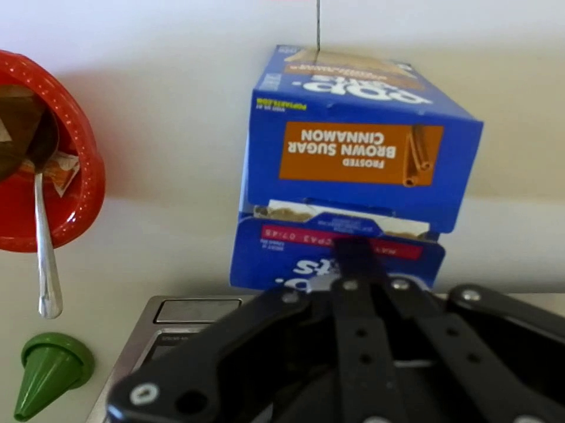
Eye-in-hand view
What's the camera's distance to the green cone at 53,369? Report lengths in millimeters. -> approx. 408 millimeters
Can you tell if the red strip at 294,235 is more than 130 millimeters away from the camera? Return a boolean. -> true
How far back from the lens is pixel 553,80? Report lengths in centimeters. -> approx. 28.6 centimeters
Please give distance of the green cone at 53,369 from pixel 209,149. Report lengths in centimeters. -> approx. 27.0 centimeters
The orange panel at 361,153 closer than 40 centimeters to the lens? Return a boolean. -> true
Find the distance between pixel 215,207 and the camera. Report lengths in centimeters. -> approx. 34.5 centimeters
